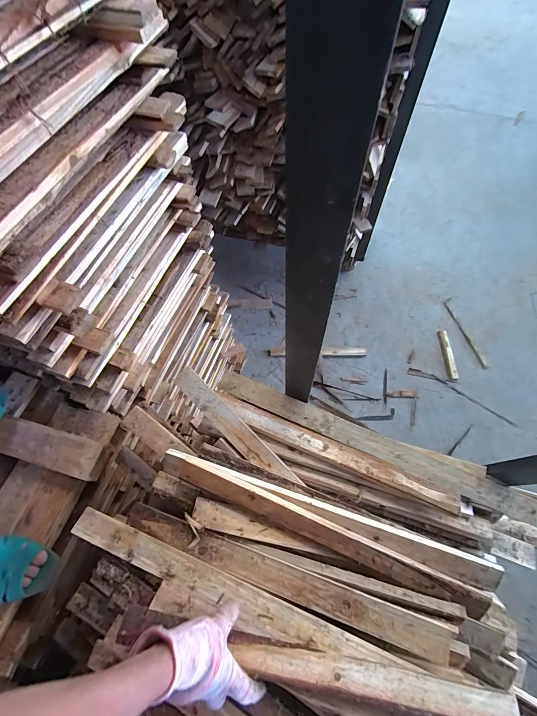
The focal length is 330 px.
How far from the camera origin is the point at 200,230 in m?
0.822

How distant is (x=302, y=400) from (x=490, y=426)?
4.433ft

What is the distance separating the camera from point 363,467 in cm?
58.3

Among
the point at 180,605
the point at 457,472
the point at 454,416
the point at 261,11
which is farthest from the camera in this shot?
the point at 454,416

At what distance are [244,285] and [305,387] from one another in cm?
144.7

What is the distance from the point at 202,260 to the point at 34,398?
1.659 feet

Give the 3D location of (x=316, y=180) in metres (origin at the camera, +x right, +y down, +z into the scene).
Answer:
(0.031, -0.116, 0.217)

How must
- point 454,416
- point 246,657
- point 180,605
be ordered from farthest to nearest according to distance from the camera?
1. point 454,416
2. point 180,605
3. point 246,657

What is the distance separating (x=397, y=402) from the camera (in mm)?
1608

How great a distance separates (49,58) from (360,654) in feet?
2.856

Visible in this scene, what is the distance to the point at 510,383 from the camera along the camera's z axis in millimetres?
1641

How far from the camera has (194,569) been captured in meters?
0.496

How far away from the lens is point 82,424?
2.344 ft

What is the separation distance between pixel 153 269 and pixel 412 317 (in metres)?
1.467

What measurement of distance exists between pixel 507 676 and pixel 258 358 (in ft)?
4.525

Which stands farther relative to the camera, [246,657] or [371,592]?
[371,592]

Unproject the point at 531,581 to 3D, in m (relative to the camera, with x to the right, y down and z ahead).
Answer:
(1.007, 0.855, 1.270)

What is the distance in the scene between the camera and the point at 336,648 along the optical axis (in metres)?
0.442

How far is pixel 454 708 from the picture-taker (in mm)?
400

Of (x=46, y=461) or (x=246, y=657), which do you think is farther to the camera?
(x=46, y=461)

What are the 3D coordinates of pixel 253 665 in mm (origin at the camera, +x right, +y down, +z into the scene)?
(-19, 384, 415)

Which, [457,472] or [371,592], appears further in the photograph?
[457,472]

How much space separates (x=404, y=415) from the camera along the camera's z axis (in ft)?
5.180
